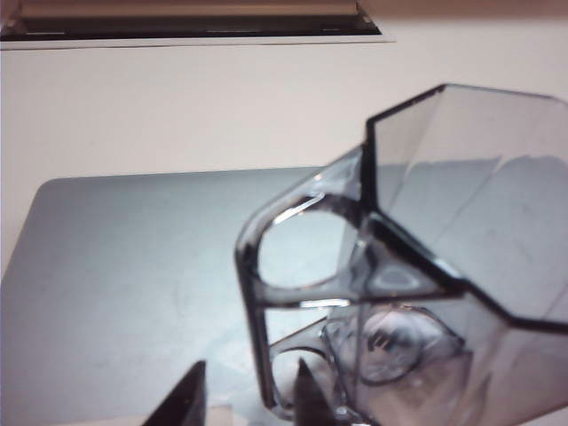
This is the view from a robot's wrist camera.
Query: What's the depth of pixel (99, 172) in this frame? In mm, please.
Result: 260 mm
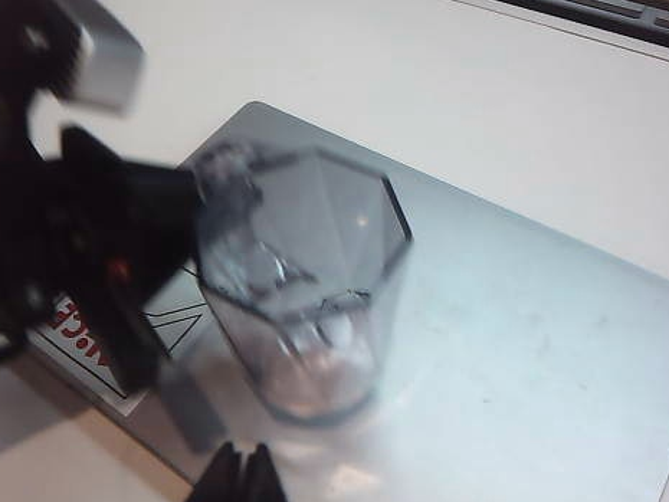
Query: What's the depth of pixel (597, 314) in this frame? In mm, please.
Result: 357 mm
